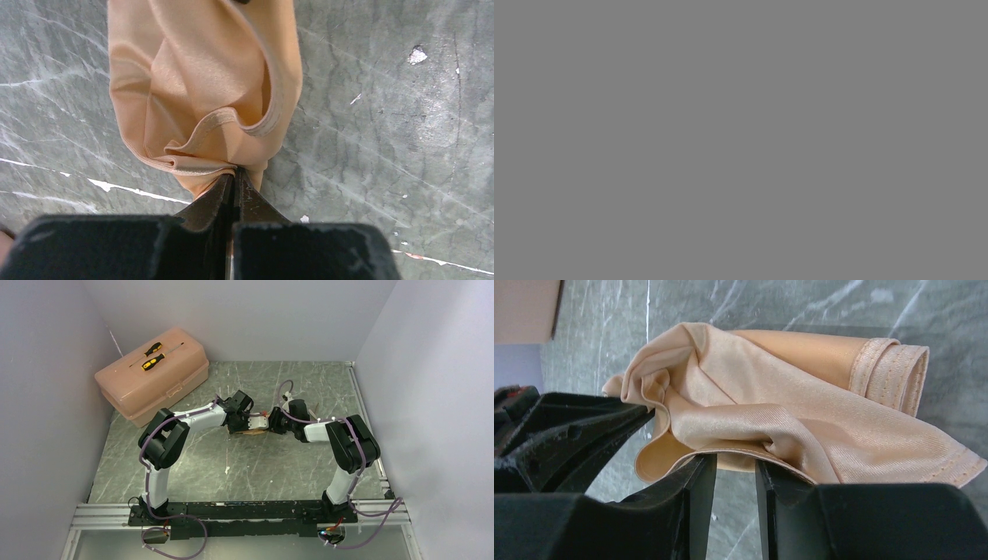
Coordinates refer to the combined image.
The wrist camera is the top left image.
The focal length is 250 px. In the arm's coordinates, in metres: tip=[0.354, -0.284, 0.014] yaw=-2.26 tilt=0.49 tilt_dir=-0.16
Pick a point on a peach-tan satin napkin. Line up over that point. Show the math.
Peach-tan satin napkin: at (203, 75)
Going straight down, the gripper lands at: (241, 162)
Gap right in the picture ≈ -0.010 m
Gap up in the picture ≈ 0.058 m
Picture right, in the arm's axes = (cos(yaw), sin(yaw)) = (cos(-2.26), sin(-2.26)) = (-0.636, -0.772)
Picture up, in the arm's axes = (-sin(yaw), cos(yaw)) = (0.772, -0.636)
Move = gap right · picture right + gap up · picture up = -0.010 · (-0.636, -0.772) + 0.058 · (0.772, -0.636) = (0.051, -0.029) m
Target = tip + move = (0.354, -0.284) + (0.051, -0.029) = (0.405, -0.313) m
Length of the move = √(0.051² + (-0.029)²) = 0.059 m
Lined up before the move (within 0.02 m)? 0.059 ≥ 0.02, so no
